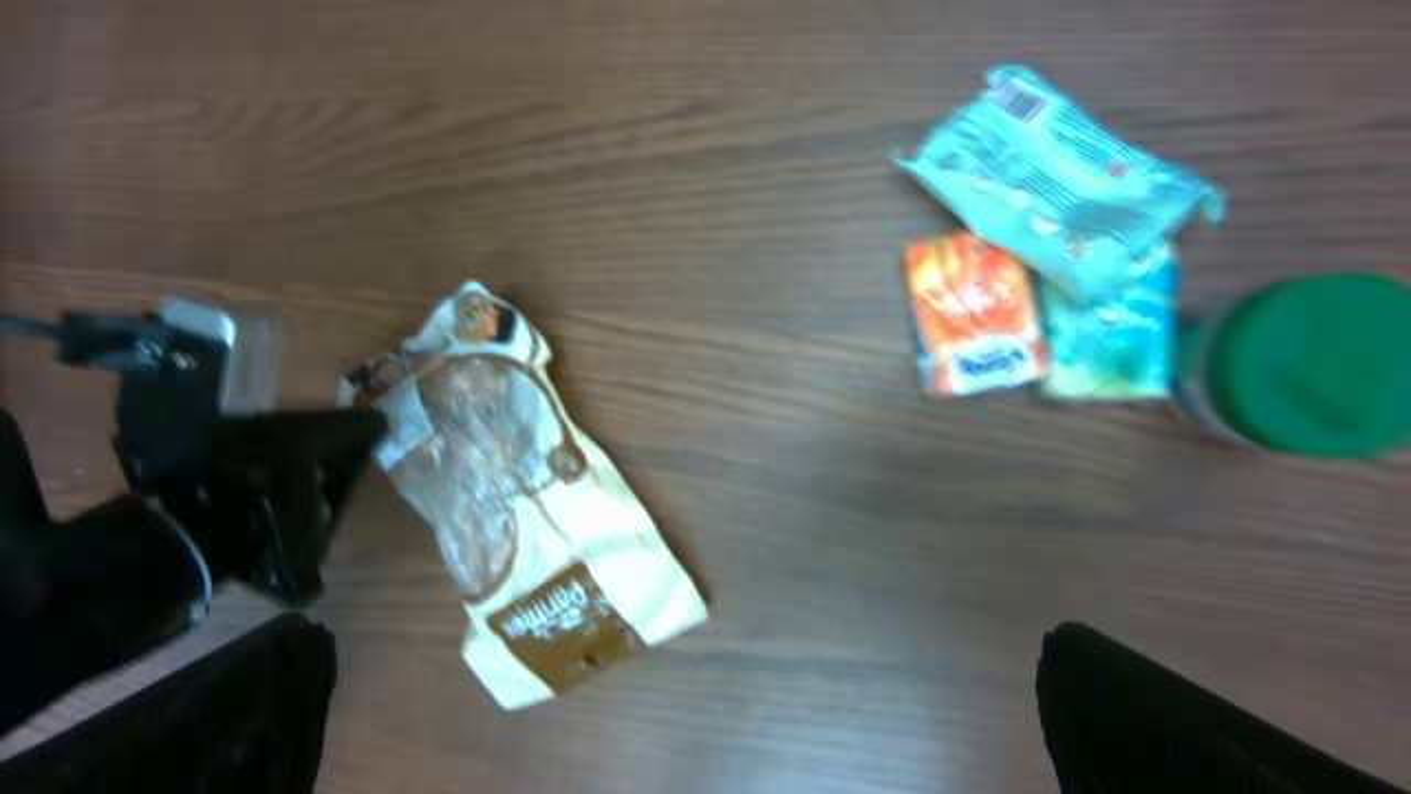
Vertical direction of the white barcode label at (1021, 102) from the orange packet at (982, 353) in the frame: up
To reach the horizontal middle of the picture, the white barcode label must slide left.
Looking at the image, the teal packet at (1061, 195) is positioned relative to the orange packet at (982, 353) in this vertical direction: up.
